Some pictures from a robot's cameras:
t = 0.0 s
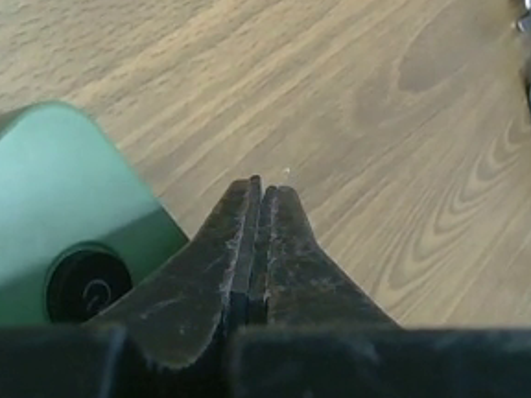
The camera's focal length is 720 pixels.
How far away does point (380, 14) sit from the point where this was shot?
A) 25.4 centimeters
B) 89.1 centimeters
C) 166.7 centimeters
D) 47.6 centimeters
A)
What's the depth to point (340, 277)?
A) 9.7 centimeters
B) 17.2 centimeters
A)
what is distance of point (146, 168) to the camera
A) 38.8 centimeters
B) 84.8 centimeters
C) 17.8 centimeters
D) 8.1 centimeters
C)
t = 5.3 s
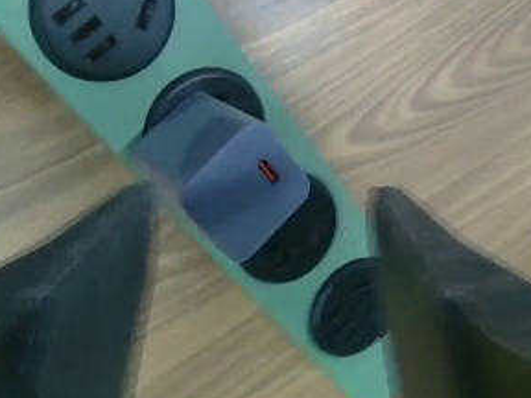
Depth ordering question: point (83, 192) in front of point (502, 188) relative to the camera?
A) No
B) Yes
B)
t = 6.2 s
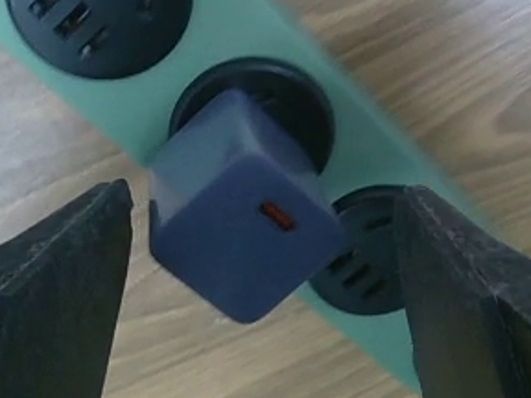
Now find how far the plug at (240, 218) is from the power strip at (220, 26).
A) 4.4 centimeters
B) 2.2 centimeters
A)
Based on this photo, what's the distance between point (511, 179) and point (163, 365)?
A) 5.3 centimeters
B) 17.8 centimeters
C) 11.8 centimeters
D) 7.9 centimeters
C)
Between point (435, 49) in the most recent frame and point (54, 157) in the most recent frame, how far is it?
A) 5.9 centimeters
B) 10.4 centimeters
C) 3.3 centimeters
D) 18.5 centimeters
B)
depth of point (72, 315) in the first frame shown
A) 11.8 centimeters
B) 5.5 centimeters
A)
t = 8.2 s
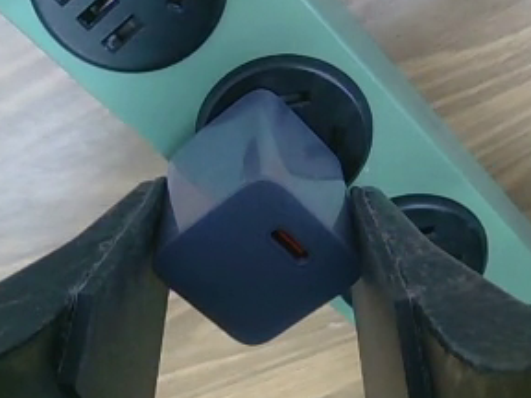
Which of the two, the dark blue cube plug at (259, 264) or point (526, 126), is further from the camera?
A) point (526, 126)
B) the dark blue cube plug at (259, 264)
A)
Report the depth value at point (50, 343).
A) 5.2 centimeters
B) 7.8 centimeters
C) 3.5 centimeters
B)
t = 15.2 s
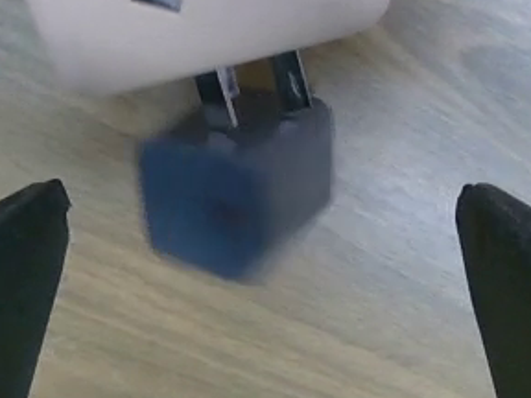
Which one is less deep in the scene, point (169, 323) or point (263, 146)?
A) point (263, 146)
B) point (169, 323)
A)
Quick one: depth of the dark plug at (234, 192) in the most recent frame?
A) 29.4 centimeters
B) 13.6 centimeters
B)
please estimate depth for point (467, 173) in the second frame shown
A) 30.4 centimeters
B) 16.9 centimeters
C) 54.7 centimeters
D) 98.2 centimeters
A)
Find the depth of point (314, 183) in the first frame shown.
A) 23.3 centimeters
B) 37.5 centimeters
A)
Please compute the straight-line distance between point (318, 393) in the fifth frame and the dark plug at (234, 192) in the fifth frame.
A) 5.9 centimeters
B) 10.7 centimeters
B)
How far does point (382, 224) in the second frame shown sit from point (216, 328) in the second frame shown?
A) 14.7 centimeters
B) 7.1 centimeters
A)
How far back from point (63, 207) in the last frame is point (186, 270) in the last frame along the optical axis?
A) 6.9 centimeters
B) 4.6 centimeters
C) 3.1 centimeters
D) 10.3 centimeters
B)
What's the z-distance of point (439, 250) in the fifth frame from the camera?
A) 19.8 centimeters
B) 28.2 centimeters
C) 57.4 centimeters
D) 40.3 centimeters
A)
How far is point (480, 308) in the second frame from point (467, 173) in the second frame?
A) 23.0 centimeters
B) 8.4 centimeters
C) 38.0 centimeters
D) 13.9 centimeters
A)
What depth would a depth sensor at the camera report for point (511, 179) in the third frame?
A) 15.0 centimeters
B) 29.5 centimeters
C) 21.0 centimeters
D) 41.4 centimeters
C)
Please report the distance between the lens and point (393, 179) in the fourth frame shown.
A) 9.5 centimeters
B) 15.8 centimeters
B)
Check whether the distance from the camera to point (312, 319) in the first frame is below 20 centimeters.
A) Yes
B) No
A)
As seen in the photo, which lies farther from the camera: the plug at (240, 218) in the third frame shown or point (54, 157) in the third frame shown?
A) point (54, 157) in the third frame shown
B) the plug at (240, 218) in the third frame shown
A)
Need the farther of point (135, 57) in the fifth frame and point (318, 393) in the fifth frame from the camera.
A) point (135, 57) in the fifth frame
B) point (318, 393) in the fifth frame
B)
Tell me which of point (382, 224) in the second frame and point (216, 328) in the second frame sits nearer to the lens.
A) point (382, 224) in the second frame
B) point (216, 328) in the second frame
A)
